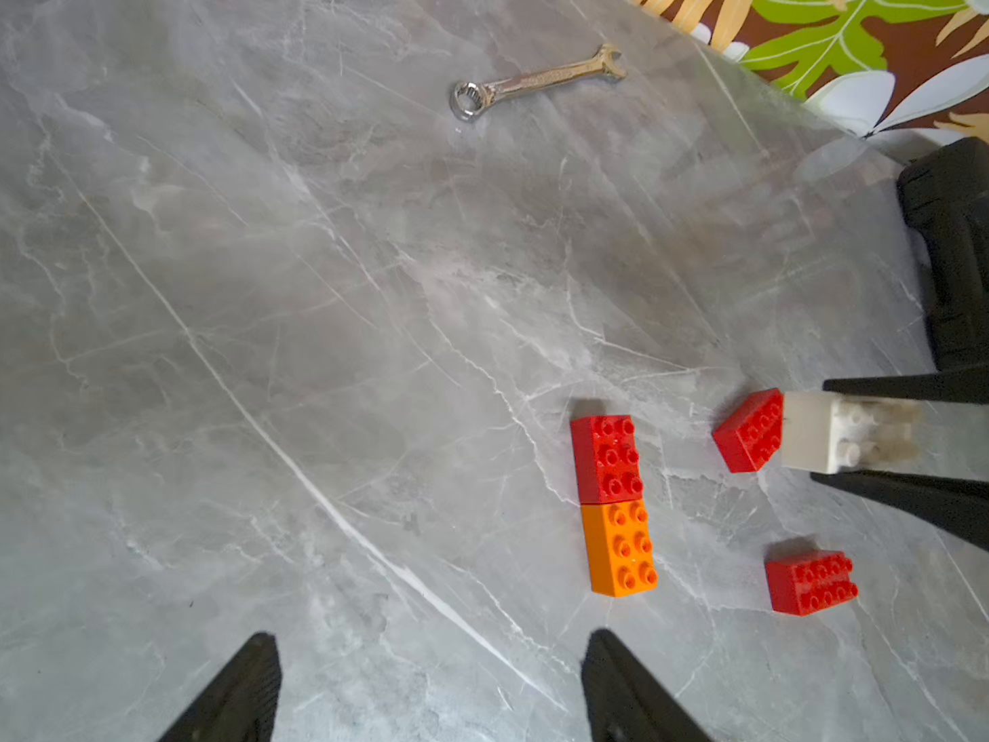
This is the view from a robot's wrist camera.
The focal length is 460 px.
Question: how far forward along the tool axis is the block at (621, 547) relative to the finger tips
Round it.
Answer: about 13 centimetres

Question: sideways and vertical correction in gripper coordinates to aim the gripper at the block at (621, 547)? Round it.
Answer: 11 centimetres right and 10 centimetres down

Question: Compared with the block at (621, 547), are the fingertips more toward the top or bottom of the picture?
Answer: bottom

